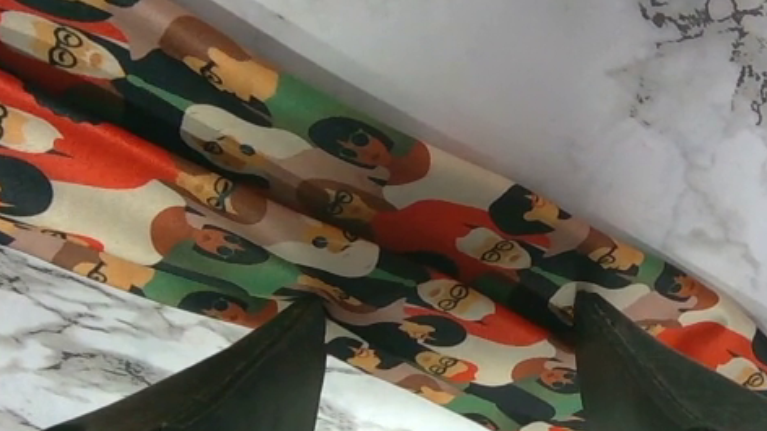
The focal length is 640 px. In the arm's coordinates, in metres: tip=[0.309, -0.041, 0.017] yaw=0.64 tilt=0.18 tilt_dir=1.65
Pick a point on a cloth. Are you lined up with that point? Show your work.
Cloth: pixel (132, 152)
Going straight down, the gripper lands at: (448, 305)
Error right in the picture ≈ -0.053 m
Error up in the picture ≈ 0.052 m
Picture right, in the arm's axes = (cos(yaw), sin(yaw)) = (cos(0.64), sin(0.64)) = (0.802, 0.597)
Picture up, in the arm's axes = (-sin(yaw), cos(yaw)) = (-0.597, 0.802)
Move = error right * picture right + error up * picture up = -0.053 * (0.802, 0.597) + 0.052 * (-0.597, 0.802) = (-0.074, 0.010) m
Target = tip + move = (0.309, -0.041) + (-0.074, 0.010) = (0.235, -0.031) m
Distance to move = sqrt((-0.074)^2 + 0.010^2) = 0.075 m
Lined up (within 0.02 m)? 0.075 >= 0.02, so no
